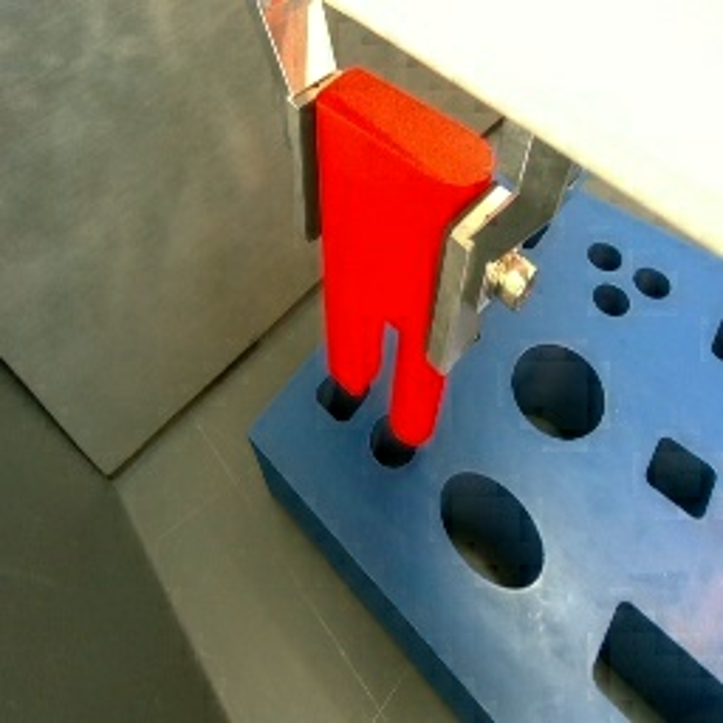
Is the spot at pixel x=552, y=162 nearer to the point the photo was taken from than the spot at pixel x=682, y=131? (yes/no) no
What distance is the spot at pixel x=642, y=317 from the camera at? Looking through the camera, the spot at pixel x=642, y=317 is about 230mm away.
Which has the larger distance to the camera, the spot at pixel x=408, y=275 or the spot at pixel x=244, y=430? As for the spot at pixel x=408, y=275 and the spot at pixel x=244, y=430, the farther away is the spot at pixel x=244, y=430.
